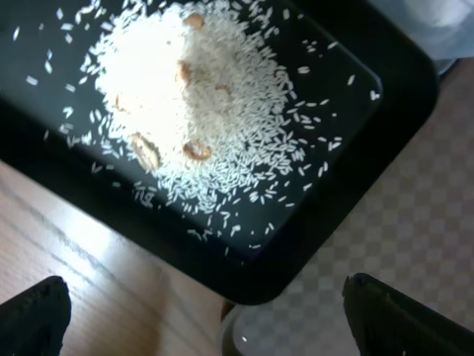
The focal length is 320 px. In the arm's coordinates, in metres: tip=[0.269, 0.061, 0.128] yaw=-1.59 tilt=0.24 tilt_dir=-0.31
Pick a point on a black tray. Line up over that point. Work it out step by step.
Black tray: pixel (249, 277)
Going straight down, the gripper lands at: (190, 182)
Error right in the image ~ 0.043 m
Error up in the image ~ -0.069 m
Image right, in the arm's axes = (cos(yaw), sin(yaw)) = (cos(-1.59), sin(-1.59)) = (-0.019, -1.000)
Image up, in the arm's axes = (-sin(yaw), cos(yaw)) = (1.000, -0.019)
Move = error right * image right + error up * image up = 0.043 * (-0.019, -1.000) + (-0.069) * (1.000, -0.019) = (-0.070, -0.042) m
New position = tip + move = (0.269, 0.061) + (-0.070, -0.042) = (0.199, 0.019) m
Length of the move = sqrt((-0.070)**2 + (-0.042)**2) = 0.082 m
Lined up already (within 0.02 m)? 0.082 >= 0.02, so no
